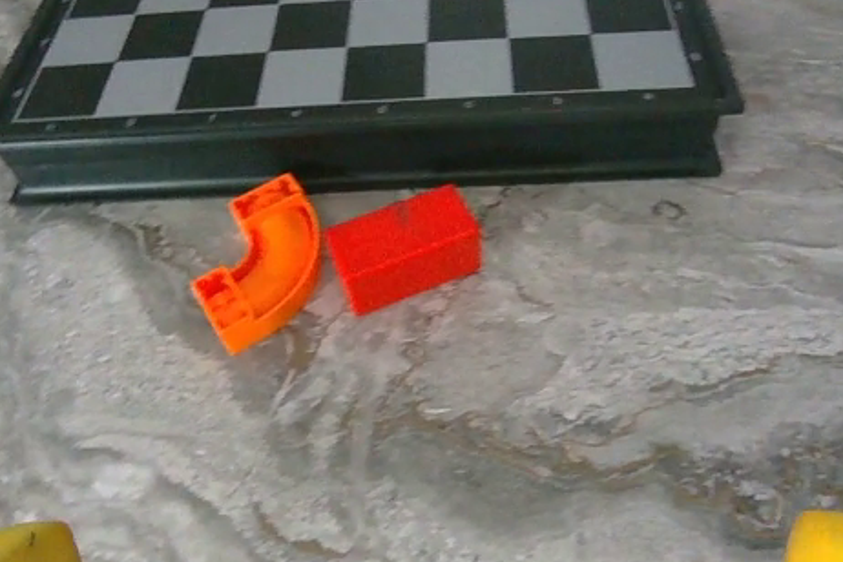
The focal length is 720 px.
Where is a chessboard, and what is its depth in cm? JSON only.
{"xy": [371, 26], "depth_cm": 35.8}
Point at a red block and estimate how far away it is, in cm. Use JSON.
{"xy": [404, 247], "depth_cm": 29.3}
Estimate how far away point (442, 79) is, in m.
0.331
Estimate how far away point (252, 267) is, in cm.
31.5
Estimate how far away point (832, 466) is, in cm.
25.6
